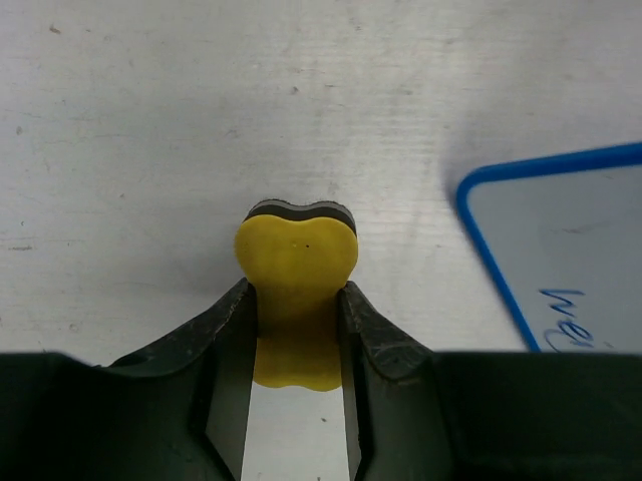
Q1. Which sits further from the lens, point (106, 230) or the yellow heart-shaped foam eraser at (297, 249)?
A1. point (106, 230)

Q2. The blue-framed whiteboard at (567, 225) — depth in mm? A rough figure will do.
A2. 187 mm

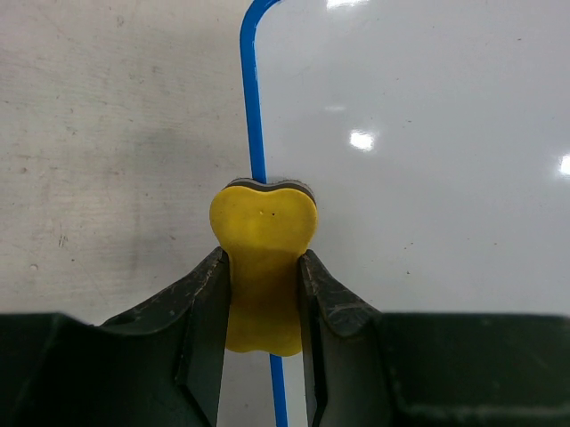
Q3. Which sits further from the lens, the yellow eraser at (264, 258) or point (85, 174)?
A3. point (85, 174)

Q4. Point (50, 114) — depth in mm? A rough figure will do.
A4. 208 mm

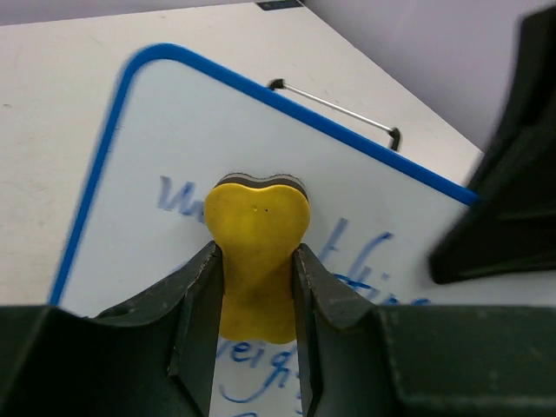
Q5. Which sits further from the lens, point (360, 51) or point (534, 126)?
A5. point (360, 51)

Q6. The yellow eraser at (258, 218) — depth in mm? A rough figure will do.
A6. 125 mm

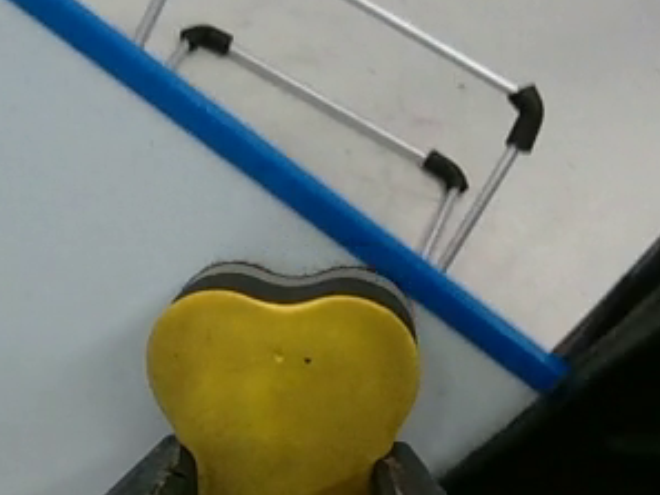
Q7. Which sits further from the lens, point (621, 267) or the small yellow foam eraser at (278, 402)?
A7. point (621, 267)

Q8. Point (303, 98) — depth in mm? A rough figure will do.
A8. 448 mm

